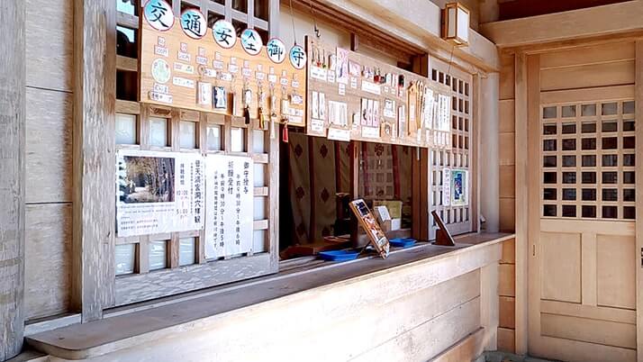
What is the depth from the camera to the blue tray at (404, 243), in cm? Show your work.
Edges: (389, 242), (416, 242)
Physical size across the view ≈ 16.7 cm
Apparent size = 416 - 389 = 27 px
Focal length ≈ 550 px
Depth = focal length × physical size / apparent size = 550 × 16.7 / 27 = 340.2 cm
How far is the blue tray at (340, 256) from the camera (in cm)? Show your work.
Edges: (317, 257), (359, 253)
Physical size across the view ≈ 20.8 cm
Apparent size = √((359 - 317)² + (257 - 253)²) = 42 px
Depth = focal length × physical size / apparent size = 550 × 20.8 / 42 = 272.4 cm
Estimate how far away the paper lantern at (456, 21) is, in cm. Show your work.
Edges: (456, 2), (456, 44)
Physical size across the view ≈ 25.5 cm
Apparent size = 44 - 2 = 42 px
Depth = focal length × physical size / apparent size = 550 × 25.5 / 42 = 333.9 cm
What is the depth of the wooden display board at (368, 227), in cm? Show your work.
Edges: (361, 198), (380, 257)
Physical size across the view ≈ 32.2 cm
Apparent size = √((380 - 361)² + (257 - 198)²) = 62 px
Depth = focal length × physical size / apparent size = 550 × 32.2 / 62 = 285.6 cm
